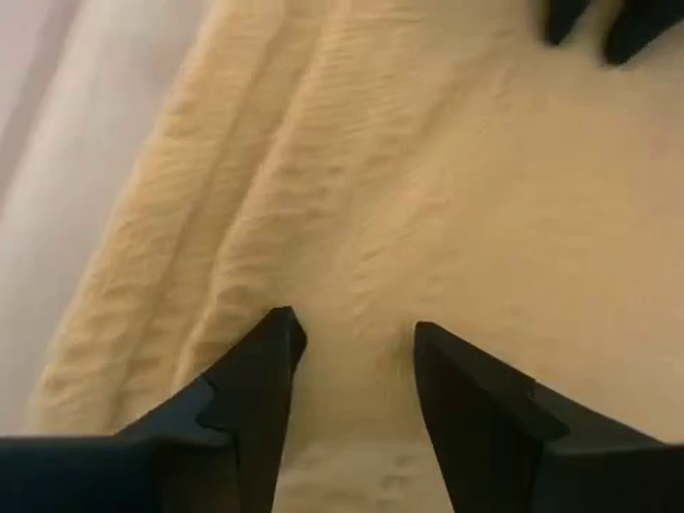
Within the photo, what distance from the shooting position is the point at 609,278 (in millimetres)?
123

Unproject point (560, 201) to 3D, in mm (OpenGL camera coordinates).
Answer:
(57, 14, -124)

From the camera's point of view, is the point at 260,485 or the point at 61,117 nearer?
the point at 260,485

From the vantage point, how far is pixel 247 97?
0.109 meters

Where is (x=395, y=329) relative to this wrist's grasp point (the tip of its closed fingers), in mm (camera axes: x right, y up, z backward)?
(10, 1, -1)

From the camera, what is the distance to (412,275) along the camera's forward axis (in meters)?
0.113

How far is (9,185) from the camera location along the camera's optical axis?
9.6cm

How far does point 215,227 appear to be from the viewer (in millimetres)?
107

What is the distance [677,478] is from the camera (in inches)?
1.65

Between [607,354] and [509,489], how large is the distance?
0.225 feet

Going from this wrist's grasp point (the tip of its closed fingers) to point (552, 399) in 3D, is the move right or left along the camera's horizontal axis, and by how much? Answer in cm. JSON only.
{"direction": "right", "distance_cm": 2.9}

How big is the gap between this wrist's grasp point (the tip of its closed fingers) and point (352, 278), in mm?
14

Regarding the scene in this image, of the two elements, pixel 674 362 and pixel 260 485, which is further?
pixel 674 362

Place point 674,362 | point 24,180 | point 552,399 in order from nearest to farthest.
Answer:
point 552,399, point 24,180, point 674,362

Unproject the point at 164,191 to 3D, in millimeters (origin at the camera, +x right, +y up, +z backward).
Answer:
(-41, 15, -102)

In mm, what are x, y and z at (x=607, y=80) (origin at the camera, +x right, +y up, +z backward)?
(71, 47, -128)

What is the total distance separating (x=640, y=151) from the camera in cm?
12.8

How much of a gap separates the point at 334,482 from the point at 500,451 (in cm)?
4.9

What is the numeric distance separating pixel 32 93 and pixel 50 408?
0.231 feet

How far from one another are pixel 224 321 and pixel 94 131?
0.053 meters

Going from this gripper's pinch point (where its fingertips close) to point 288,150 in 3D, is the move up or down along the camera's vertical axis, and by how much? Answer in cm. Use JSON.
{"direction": "up", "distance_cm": 4.4}

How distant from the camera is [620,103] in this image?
0.128m

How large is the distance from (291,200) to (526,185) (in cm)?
6.2

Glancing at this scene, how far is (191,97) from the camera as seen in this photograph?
0.105m

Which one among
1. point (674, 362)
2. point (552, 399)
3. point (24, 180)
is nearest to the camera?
point (552, 399)

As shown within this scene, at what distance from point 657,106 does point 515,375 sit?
9.6 centimetres

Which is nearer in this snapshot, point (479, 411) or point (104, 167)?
point (479, 411)
